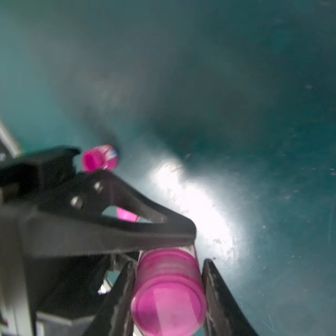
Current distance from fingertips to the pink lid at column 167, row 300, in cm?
1.8cm
